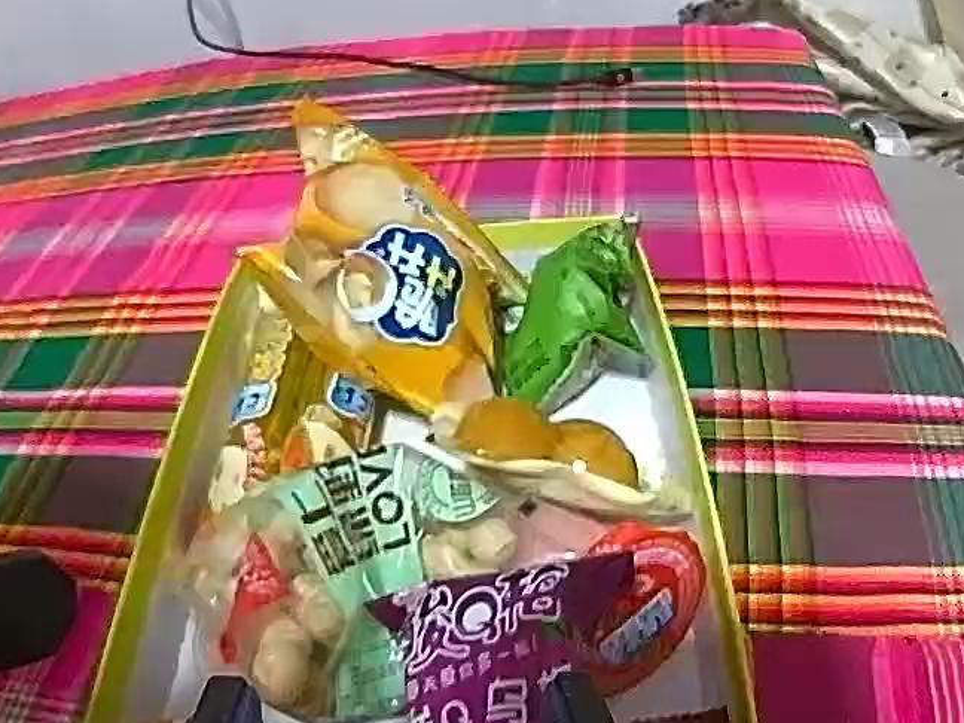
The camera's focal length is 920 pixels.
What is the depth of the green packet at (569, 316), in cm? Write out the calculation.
Physical size: about 5.0 cm
Endpoints: (562, 243), (577, 394)
Size in pixels = sqrt((577 - 562)^2 + (394 - 243)^2) = 152 px
Distance = focal length * physical size / size in pixels = 920 * 5.0 / 152 = 30.3 cm
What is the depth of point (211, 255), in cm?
42.4
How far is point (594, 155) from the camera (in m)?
0.44
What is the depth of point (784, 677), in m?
0.22
